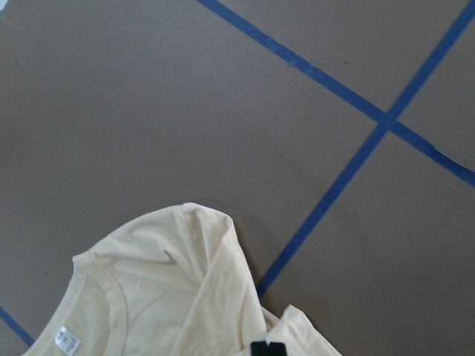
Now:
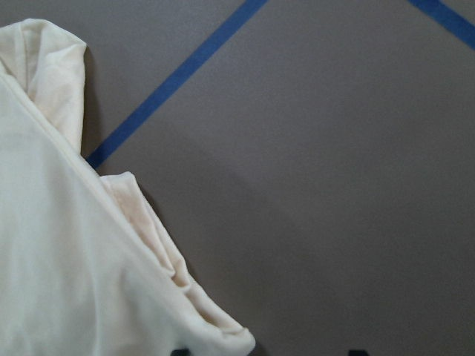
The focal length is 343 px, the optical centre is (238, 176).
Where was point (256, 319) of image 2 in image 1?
out of view
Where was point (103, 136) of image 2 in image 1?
[256, 278]
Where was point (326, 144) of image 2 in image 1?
[411, 273]
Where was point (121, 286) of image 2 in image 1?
out of view
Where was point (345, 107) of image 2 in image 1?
[419, 247]
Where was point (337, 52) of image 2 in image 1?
[408, 210]
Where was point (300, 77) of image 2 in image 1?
[386, 229]
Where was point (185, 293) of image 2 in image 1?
out of view
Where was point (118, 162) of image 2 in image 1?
[271, 294]
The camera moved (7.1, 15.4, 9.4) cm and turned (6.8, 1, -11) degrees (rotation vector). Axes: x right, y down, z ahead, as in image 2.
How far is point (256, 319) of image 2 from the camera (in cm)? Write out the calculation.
Same point in image 1: out of view, so can't triangulate
Depth by eye ≈ 17.2 cm
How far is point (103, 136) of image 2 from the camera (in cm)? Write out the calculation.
Same point in image 1: (256, 278)
Lens distortion: small
Corrected for the turn = (256, 278) rotated by (-6.8, -1, 11) degrees = (226, 325)
Parallax in y = 325 − 136 = 189 px
Pixels from centre = 325 − 176 = 149 px
Depth = (focal length × move down − pixels from centre × move ahead) ÷ parallax = (343 × 15.4 − 149 × 9.4) ÷ 189 = (5282.2 − 1400.6) ÷ 189 = 3881.6 ÷ 189 = 20.5 cm
